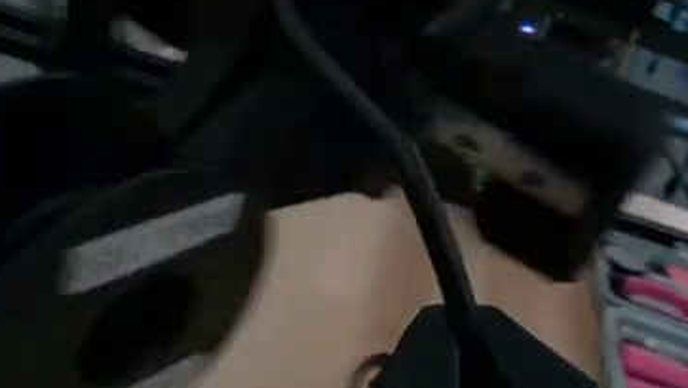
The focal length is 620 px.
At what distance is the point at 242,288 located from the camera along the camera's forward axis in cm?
12.9

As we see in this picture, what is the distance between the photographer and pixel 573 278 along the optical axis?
167 mm

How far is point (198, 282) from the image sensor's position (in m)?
0.115

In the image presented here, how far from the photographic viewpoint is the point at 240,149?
14.9cm

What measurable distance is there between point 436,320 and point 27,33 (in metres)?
0.668

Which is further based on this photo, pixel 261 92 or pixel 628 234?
pixel 628 234

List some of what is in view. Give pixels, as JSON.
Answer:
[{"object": "thin black flexible cord", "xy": [413, 174]}]

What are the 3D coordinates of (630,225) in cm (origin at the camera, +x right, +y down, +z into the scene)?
(29.1, 3.2, 60.3)

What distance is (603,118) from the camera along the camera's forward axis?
134mm

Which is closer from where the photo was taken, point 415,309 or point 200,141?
point 200,141

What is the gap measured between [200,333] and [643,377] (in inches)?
14.40

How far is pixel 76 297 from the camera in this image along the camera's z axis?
0.094 meters

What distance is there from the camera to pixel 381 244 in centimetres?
49.9

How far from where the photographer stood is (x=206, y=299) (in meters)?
0.120

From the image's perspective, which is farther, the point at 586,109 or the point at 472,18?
the point at 472,18

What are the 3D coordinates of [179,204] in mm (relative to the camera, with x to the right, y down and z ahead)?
(-26, 2, 103)

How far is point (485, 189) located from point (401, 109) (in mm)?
38
